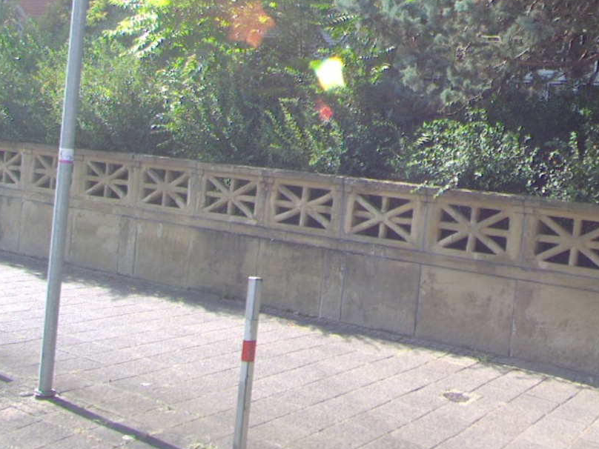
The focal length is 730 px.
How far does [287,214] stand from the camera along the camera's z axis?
26.9 feet

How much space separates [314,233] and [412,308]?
1.28 meters

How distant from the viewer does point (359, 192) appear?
7.10 metres

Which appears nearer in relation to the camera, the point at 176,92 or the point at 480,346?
the point at 480,346

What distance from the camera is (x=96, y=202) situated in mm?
9097

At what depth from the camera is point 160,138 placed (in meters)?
9.19

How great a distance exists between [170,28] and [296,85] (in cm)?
200

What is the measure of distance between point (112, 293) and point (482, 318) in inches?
151

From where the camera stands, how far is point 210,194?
26.8 ft

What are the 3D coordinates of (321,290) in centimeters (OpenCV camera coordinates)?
(23, 63, 729)

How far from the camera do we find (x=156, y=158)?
851cm

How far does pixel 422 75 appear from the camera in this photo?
646cm

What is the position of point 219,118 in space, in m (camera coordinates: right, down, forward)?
(-0.85, -1.12, 8.28)

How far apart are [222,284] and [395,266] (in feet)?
6.76

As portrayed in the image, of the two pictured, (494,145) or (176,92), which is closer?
(494,145)

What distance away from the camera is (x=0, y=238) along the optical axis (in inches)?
394

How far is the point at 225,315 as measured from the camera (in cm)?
727

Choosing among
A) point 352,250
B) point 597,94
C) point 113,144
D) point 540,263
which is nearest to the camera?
point 540,263

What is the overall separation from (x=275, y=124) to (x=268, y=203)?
0.95 meters

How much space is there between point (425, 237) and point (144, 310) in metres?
2.75

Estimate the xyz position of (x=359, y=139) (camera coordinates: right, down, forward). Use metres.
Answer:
(0.64, -0.86, 7.68)

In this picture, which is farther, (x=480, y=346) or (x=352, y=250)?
(x=352, y=250)

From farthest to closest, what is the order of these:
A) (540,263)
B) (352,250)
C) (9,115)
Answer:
(9,115) → (352,250) → (540,263)
